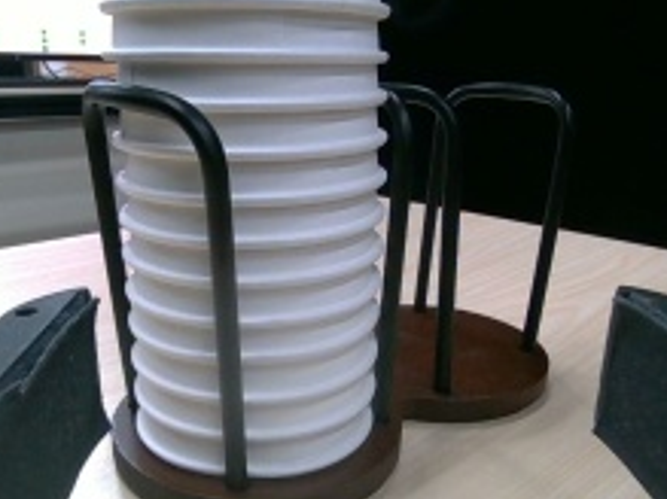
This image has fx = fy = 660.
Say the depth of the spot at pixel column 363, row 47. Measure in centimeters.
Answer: 19.0 centimeters.
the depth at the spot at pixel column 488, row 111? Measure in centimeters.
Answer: 84.1 centimeters.
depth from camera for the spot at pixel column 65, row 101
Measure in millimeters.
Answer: 1341 millimeters.
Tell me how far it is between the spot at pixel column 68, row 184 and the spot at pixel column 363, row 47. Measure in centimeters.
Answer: 149.5 centimeters.
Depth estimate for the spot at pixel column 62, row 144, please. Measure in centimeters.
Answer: 150.9 centimeters.
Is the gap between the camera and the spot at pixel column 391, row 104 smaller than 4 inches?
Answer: No.
